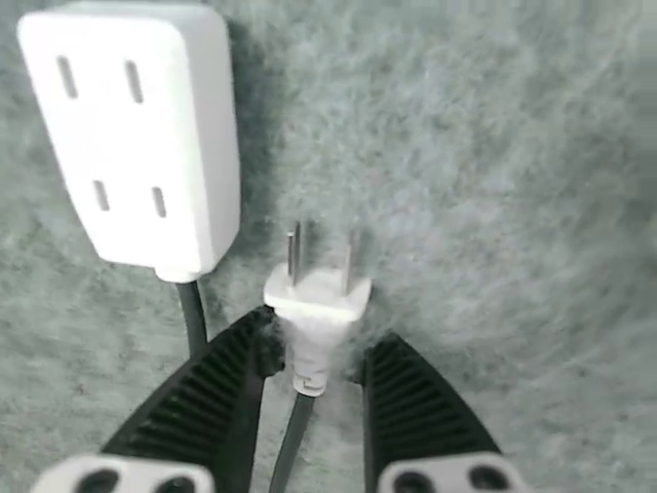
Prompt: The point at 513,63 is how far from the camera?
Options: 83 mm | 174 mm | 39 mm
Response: 83 mm

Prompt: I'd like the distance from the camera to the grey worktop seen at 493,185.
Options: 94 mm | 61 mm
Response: 94 mm

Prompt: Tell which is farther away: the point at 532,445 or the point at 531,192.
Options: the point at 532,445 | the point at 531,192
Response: the point at 532,445

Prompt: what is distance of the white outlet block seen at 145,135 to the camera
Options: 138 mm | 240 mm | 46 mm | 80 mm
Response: 80 mm

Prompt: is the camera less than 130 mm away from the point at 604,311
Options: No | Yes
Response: Yes

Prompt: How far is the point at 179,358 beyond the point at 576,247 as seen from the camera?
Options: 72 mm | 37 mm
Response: 37 mm

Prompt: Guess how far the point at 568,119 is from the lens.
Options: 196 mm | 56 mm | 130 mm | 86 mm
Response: 86 mm

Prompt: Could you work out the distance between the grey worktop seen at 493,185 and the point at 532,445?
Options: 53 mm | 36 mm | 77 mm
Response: 77 mm

